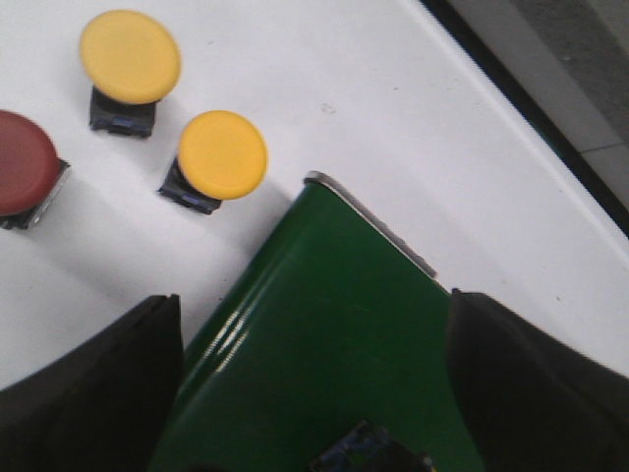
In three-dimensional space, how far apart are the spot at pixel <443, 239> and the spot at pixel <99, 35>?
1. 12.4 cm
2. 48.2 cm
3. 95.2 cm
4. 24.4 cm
4

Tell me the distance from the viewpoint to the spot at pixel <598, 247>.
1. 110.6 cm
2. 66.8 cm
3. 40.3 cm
3

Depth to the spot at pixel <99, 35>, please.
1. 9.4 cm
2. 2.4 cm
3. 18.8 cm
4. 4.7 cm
3

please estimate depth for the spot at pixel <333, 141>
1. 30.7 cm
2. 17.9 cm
1

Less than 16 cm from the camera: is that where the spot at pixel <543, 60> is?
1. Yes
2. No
2

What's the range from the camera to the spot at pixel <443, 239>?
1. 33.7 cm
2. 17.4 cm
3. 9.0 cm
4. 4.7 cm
1

